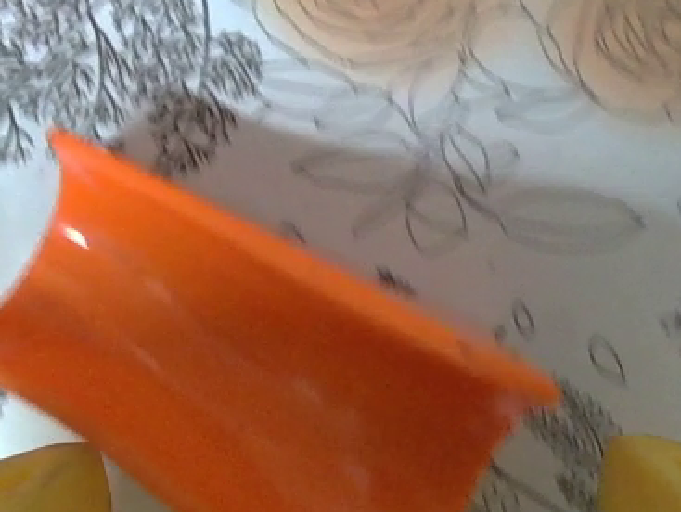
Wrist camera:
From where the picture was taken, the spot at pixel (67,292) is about 10.0 centimeters away.
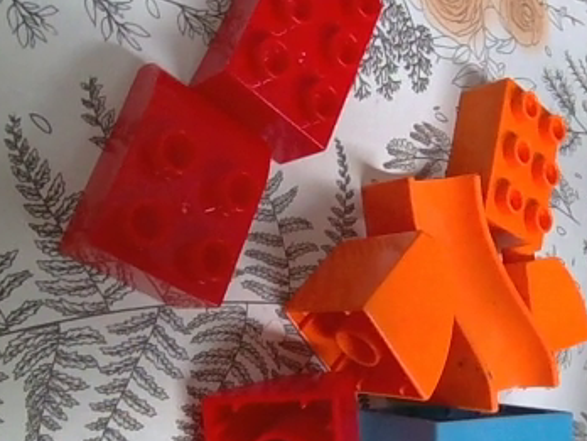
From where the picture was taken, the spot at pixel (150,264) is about 13.0 centimeters away.
